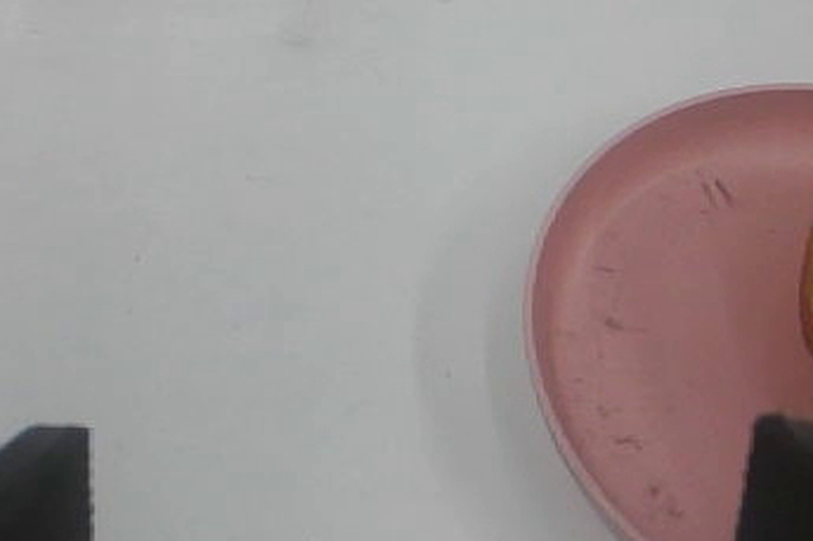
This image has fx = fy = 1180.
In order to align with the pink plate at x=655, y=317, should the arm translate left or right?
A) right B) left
A
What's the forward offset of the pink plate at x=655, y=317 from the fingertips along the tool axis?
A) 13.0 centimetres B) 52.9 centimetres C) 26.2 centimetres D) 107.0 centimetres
C
